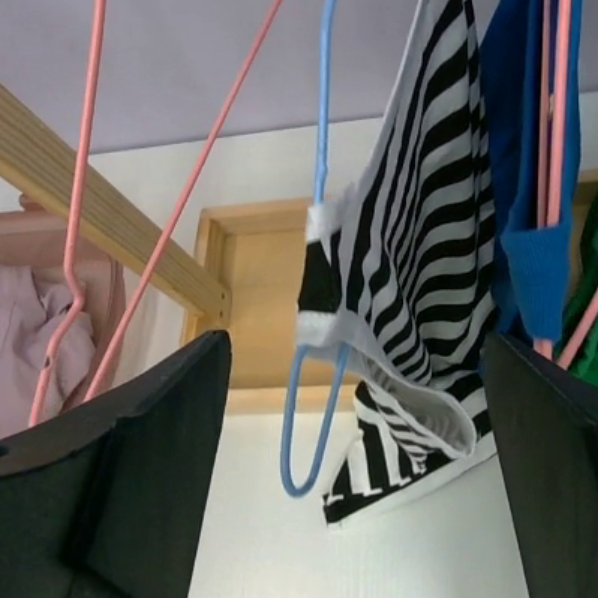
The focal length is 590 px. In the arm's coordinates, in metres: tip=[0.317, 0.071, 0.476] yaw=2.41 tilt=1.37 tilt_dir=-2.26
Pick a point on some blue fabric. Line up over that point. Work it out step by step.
Blue fabric: pixel (529, 288)
Spot straight below the gripper: (455, 517)
Gap right in the image ≈ 0.054 m
Gap up in the image ≈ 0.052 m
Image right, in the arm's axes = (cos(yaw), sin(yaw)) = (cos(2.41), sin(2.41)) = (-0.744, 0.668)
Image up, in the arm's axes = (-sin(yaw), cos(yaw)) = (-0.668, -0.744)
Move = gap right × image right + gap up × image up = 0.054 × (-0.744, 0.668) + 0.052 × (-0.668, -0.744) = (-0.075, -0.003) m
Target = tip + move = (0.317, 0.071) + (-0.075, -0.003) = (0.242, 0.068) m
Distance to move = √((-0.075)² + (-0.003)²) = 0.075 m
Lined up before moving (within 0.02 m)? 0.075 ≥ 0.02, so no
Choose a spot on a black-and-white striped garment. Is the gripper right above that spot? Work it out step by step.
Black-and-white striped garment: pixel (396, 278)
Spot straight below the gripper: (455, 517)
Gap right in the image ≈ -0.008 m
Gap up in the image ≈ 0.092 m
Image right, in the arm's axes = (cos(yaw), sin(yaw)) = (cos(2.41), sin(2.41)) = (-0.744, 0.668)
Image up, in the arm's axes = (-sin(yaw), cos(yaw)) = (-0.668, -0.744)
Move = gap right × image right + gap up × image up = -0.008 × (-0.744, 0.668) + 0.092 × (-0.668, -0.744) = (-0.056, -0.074) m
Target = tip + move = (0.317, 0.071) + (-0.056, -0.074) = (0.261, -0.003) m
Distance to move = √((-0.056)² + (-0.074)²) = 0.093 m
Lined up (within 0.02 m)? 0.093 ≥ 0.02, so no
